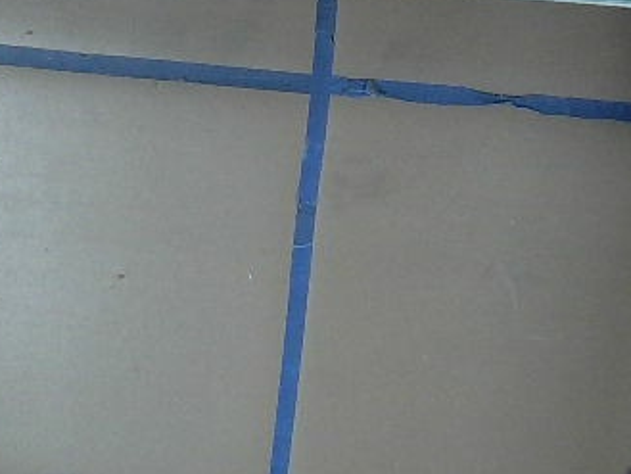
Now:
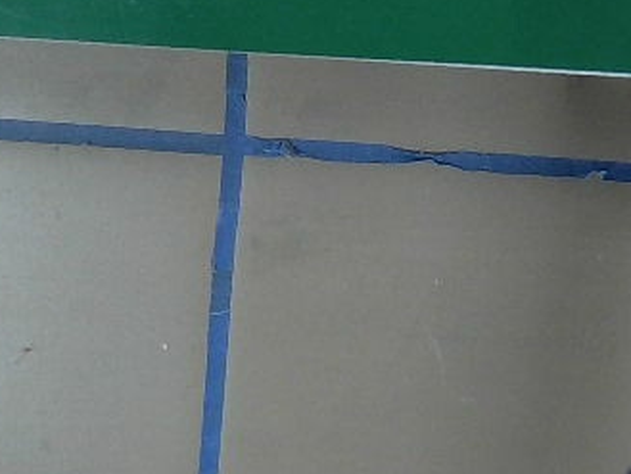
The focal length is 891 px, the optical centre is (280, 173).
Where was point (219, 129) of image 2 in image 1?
[308, 68]
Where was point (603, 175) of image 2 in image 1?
out of view
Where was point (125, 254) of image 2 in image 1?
[215, 186]
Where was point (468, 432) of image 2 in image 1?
[539, 371]
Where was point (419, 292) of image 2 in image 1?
[495, 232]
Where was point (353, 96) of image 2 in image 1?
[437, 39]
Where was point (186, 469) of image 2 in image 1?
[266, 397]
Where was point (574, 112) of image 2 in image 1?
out of view
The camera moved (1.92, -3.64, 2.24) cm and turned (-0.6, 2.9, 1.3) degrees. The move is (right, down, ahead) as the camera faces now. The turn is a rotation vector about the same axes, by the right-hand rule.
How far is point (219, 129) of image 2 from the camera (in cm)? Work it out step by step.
Match in image 1: (308, 68)
Lens distortion: small
Corrected for the turn = (308, 68) rotated by (0.6, -2.9, -1.3) degrees = (260, 58)
Parallax in y = 58 - 129 = -71 px
Pixels from centre = 58 - 173 = -115 px
Depth = (focal length * move down - pixels from centre * move ahead) / parallax = (891 * (-3.64) - (-115) * 2.24) / (-71) = (-3243.24 - (-257.6)) / (-71) = -2985.64 / (-71) = 42.1 cm
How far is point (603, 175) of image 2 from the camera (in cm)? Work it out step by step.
Match in image 1: out of view, so can't triangulate
Depth by eye ~ 43.8 cm
